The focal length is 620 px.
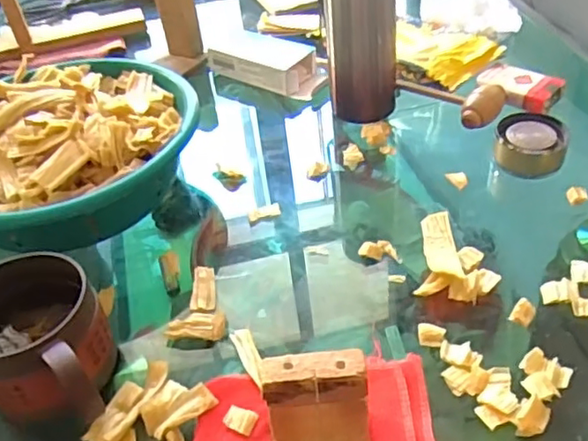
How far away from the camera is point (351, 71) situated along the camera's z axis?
2.190ft

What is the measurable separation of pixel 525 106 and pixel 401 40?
0.187m

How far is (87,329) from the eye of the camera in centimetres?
43.5

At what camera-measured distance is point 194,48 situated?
816mm

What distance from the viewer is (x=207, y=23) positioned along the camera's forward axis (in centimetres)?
90.4

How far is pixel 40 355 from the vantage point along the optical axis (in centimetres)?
39.7

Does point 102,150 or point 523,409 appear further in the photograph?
point 102,150

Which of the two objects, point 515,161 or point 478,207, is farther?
point 478,207

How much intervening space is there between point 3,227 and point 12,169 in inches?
3.35

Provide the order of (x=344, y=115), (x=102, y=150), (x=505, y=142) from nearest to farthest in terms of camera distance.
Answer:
(x=102, y=150)
(x=505, y=142)
(x=344, y=115)

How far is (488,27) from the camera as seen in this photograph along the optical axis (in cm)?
76.3

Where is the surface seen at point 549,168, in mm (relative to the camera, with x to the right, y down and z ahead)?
(245, -50, 586)

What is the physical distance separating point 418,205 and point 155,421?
0.654 meters

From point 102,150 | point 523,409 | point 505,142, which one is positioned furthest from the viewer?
point 505,142

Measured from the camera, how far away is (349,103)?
69.2 cm

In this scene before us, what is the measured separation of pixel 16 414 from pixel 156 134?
0.256m

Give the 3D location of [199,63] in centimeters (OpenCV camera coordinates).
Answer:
(-12.4, -20.6, 81.7)

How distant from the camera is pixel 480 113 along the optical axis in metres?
0.635

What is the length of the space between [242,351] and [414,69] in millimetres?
406

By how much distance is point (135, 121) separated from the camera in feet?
1.937

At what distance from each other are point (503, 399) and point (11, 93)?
1.759 feet

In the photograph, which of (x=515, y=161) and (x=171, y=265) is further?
(x=171, y=265)

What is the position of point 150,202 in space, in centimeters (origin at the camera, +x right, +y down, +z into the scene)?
(-13.4, -1.7, 58.0)
